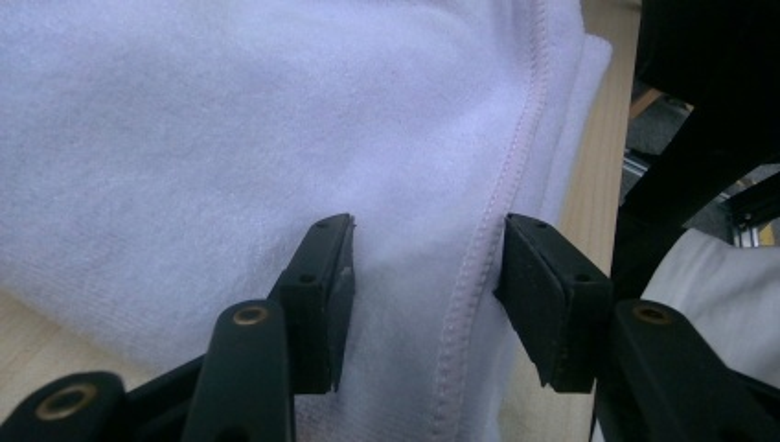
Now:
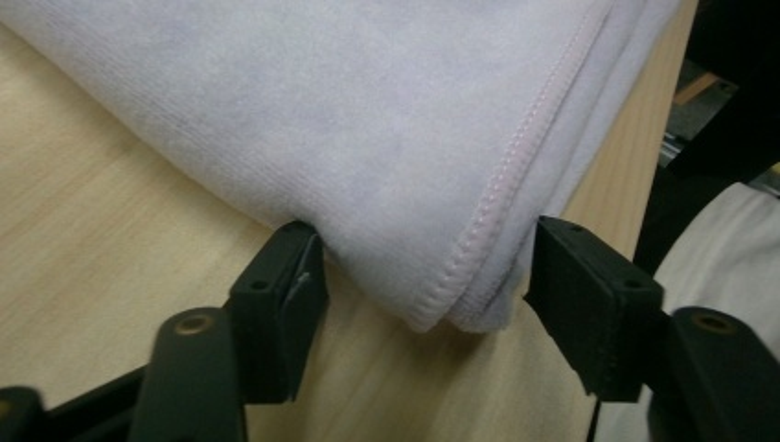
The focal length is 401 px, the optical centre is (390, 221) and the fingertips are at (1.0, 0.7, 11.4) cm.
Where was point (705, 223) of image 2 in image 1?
[667, 274]
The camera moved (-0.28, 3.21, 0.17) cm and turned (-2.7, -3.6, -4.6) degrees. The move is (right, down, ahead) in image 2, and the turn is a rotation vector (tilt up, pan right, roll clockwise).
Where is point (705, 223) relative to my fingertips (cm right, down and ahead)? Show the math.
Match in image 1: (667, 274)
Lens distortion: small
Corrected for the turn = (667, 274) rotated by (2.7, 3.6, 4.6) degrees = (699, 281)
Parallax in y = 281 - 223 = 58 px
Pixels from centre = 281 - 221 = 60 px
Depth = (focal length * move down - pixels from centre * move ahead) / parallax = (401 * 3.21 - 60 * 0.17) / 58 = (1287.21 - 10.2) / 58 = 1277.01 / 58 = 22.0 cm
Right of the camera ≈ 17.5 cm
Down from the camera ≈ 0.1 cm
From the fingertips = (right, down, depth) - fingertips = (17.5, 0.1, 22.0) - (1.0, 0.7, 11.4) = (16.5, -0.6, 10.6) cm
If I closed now, would that point be between the fingertips? no
